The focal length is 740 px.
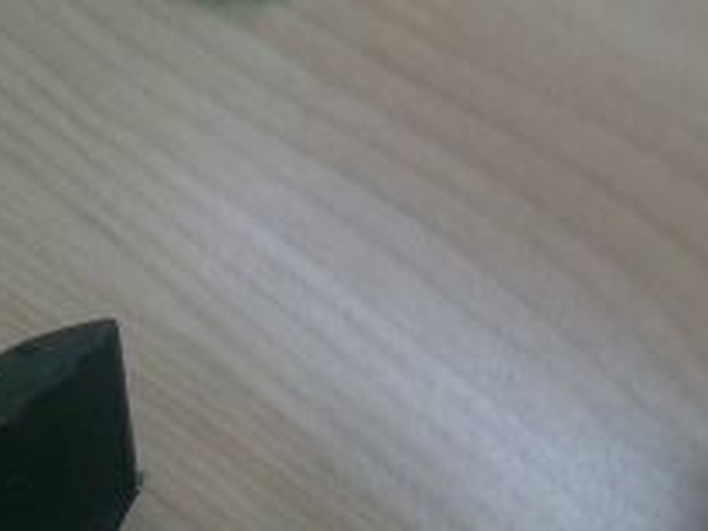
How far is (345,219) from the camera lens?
143mm

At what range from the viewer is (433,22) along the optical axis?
0.544 ft

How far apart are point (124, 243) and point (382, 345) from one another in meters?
0.054

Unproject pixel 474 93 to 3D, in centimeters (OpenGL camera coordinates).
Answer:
(2.6, 3.6, -15.5)

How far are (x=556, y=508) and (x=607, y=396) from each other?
0.070 feet

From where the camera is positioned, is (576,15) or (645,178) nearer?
(645,178)

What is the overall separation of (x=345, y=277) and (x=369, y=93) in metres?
0.044

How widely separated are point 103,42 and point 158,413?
8.9 cm

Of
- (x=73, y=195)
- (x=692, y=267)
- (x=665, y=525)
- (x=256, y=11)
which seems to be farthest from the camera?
(x=256, y=11)

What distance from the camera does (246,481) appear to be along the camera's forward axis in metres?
0.121

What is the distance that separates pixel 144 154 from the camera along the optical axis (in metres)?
0.155

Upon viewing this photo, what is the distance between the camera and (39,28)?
0.573ft

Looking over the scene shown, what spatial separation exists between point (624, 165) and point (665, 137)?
0.037 ft

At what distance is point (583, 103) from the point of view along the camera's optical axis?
0.152m

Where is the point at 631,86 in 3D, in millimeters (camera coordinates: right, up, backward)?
(59, 38, -152)

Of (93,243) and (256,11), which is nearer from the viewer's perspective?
(93,243)

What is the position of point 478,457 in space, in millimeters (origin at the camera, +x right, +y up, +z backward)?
(20, -31, -119)

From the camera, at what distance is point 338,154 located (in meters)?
0.151

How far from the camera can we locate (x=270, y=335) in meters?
0.133

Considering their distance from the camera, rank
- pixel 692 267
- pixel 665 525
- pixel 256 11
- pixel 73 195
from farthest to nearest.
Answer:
pixel 256 11
pixel 73 195
pixel 692 267
pixel 665 525

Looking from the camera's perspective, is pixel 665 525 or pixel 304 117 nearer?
pixel 665 525

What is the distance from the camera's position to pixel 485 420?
12.2 centimetres

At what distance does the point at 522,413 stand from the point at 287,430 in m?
0.039
